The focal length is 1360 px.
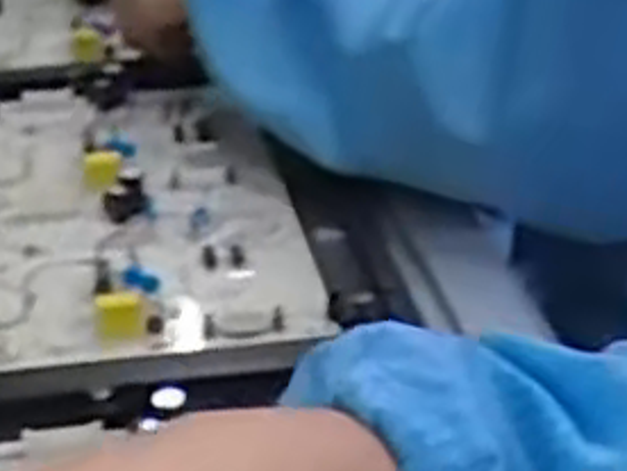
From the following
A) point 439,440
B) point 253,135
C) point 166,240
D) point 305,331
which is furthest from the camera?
point 253,135

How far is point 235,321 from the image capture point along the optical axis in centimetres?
55.4

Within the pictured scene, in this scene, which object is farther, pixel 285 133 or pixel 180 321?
pixel 285 133

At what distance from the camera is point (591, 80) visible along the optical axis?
562 millimetres

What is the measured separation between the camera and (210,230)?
0.63m

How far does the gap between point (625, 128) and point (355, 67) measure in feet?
0.40

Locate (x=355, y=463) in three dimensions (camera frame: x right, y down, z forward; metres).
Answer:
(0.010, 0.054, 0.322)

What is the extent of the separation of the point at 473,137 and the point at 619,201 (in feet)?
0.28

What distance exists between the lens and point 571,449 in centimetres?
32.2

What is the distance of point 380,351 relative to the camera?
1.141ft

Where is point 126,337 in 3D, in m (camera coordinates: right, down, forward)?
(-0.076, 0.041, 0.544)

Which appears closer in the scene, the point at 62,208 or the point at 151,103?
the point at 62,208

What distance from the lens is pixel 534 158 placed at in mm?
605

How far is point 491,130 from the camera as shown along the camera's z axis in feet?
1.93

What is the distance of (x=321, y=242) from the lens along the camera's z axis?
24.53 inches

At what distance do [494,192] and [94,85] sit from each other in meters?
0.27

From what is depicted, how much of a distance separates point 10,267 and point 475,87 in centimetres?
22.1

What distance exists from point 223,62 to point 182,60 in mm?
142

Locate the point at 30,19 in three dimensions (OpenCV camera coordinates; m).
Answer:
(-0.188, -0.144, 0.900)

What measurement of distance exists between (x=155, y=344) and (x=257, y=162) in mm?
160

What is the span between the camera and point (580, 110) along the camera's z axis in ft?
1.89

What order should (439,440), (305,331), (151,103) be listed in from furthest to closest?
1. (151,103)
2. (305,331)
3. (439,440)
